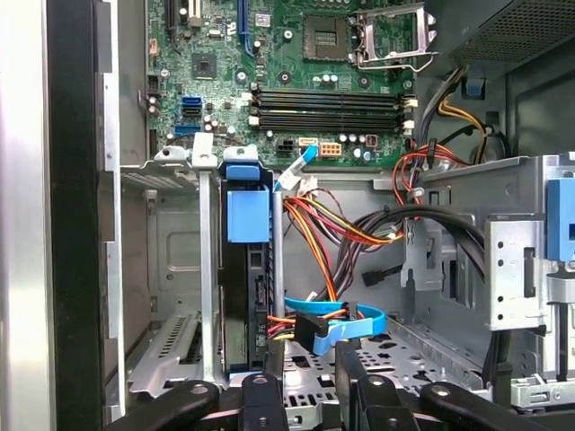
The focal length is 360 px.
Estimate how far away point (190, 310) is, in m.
0.323
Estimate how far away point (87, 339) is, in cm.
15.3
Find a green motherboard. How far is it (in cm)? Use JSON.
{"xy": [230, 60], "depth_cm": 31.4}
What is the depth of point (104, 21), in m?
0.158
